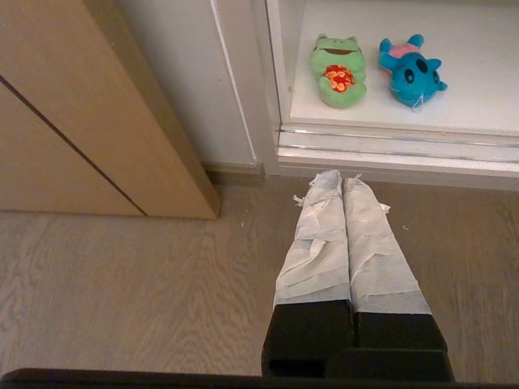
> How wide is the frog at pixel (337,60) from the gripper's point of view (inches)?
It measures about 4.6 inches.
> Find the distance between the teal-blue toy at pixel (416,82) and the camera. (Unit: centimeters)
Approximately 73.4 centimeters.
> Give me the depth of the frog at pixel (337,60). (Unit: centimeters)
Close to 76.9 centimeters.
